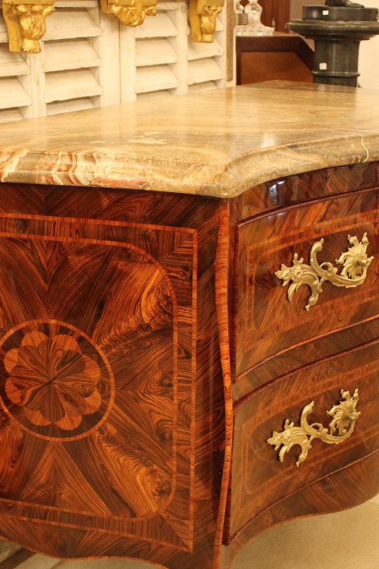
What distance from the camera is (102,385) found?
4.71 ft

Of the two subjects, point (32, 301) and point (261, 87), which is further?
point (261, 87)

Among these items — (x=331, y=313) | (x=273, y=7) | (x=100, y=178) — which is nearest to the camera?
(x=100, y=178)

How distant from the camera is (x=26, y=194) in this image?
4.56 ft

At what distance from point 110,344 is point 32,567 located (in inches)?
36.5

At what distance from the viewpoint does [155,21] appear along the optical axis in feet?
7.60

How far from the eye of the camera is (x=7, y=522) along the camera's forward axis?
5.19 ft

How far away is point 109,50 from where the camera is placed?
7.05 feet

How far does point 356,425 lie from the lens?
1.78 m

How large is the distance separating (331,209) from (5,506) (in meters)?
0.78

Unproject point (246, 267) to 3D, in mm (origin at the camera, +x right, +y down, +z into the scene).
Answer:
(88, -27, 1392)

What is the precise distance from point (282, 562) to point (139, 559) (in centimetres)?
78

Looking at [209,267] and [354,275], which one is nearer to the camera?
[209,267]

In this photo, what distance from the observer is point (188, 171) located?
128cm

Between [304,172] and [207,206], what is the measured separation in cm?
25

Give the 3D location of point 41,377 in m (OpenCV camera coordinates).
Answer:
(-0.25, 0.16, 1.47)

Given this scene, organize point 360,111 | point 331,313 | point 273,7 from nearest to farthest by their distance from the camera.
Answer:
point 331,313
point 360,111
point 273,7

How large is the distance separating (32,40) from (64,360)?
0.74m

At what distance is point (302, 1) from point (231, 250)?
5.83m

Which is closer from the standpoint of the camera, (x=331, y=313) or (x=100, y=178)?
(x=100, y=178)

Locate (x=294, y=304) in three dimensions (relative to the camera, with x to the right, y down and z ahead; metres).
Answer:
(0.18, 0.04, 1.54)

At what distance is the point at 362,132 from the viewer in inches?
64.3

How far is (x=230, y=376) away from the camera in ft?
4.57
